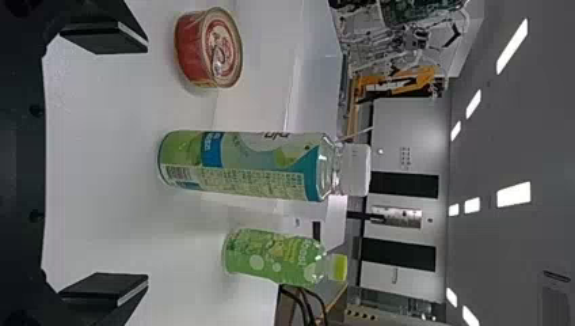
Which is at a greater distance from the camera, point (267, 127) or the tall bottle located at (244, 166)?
point (267, 127)
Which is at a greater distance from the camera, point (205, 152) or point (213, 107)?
point (213, 107)
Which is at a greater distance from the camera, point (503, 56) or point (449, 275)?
point (449, 275)
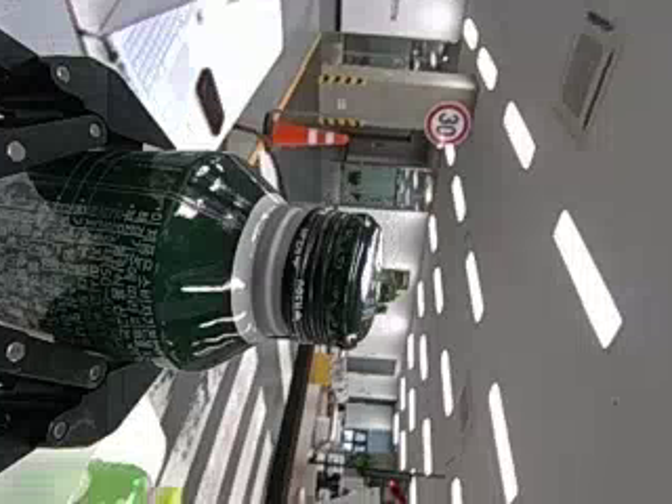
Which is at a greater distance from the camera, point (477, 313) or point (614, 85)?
point (477, 313)
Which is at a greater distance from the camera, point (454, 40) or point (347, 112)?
point (454, 40)
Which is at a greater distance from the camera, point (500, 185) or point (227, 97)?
point (500, 185)
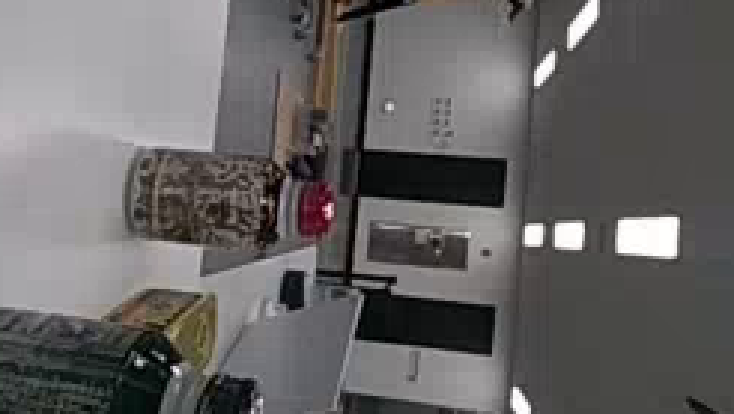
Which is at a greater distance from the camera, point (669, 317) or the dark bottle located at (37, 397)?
point (669, 317)
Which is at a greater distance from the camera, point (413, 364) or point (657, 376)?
point (413, 364)
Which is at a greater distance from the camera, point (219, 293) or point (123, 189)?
point (219, 293)
